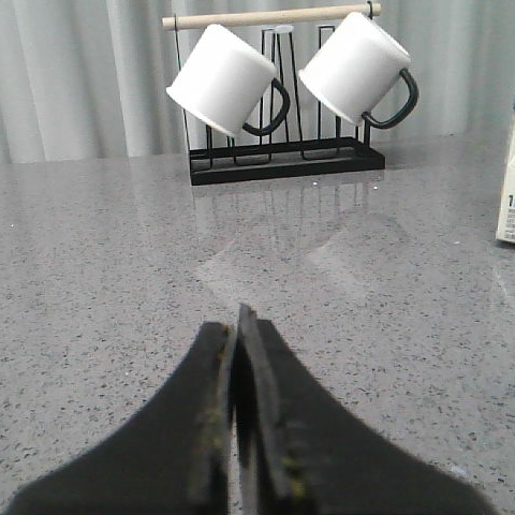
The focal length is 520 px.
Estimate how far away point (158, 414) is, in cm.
7.7
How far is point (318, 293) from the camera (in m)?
0.34
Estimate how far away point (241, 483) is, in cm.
10.0
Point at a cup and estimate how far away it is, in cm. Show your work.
Pixel: (361, 61)
Edge pixels: (325, 43), (408, 114)
Apparent size = √((408 - 325)² + (114 - 43)²) = 109 px
Actual size ≈ 11.5 cm
Depth = focal length · actual size / apparent size = 520 · 11.5 / 109 = 54.9 cm
